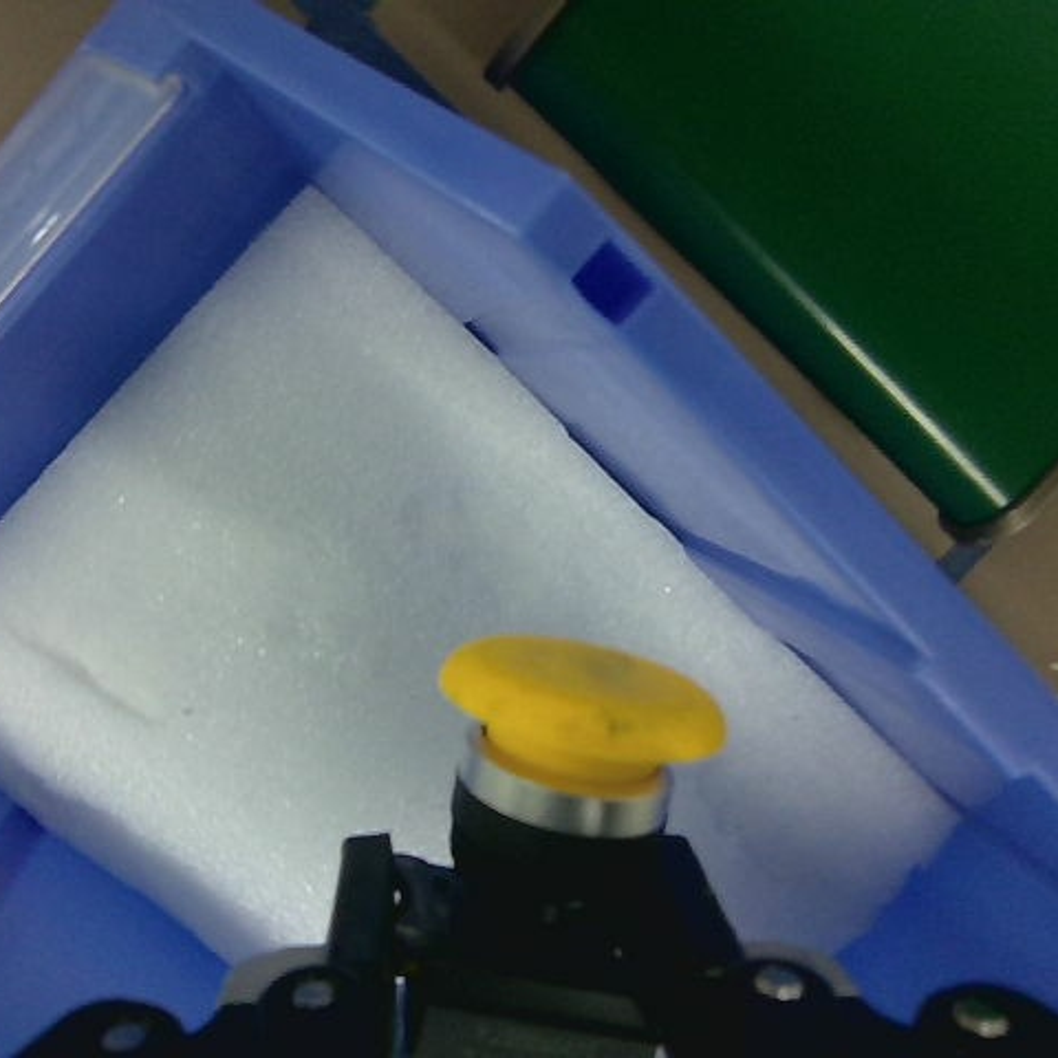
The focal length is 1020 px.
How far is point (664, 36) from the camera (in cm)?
21.2
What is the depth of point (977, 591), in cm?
31.5
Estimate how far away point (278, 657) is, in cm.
26.8
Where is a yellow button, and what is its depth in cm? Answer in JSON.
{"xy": [583, 717], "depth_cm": 13.9}
